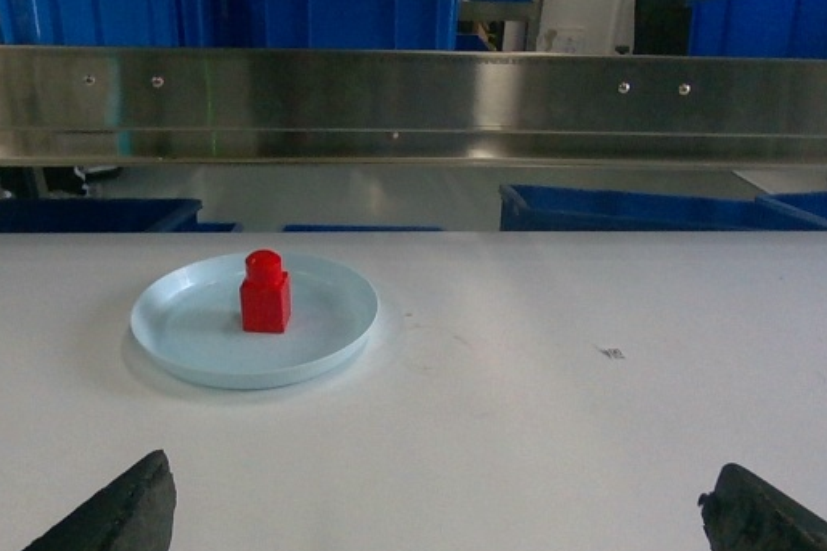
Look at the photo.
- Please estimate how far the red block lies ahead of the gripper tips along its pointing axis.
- 332 mm.
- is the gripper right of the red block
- Yes.
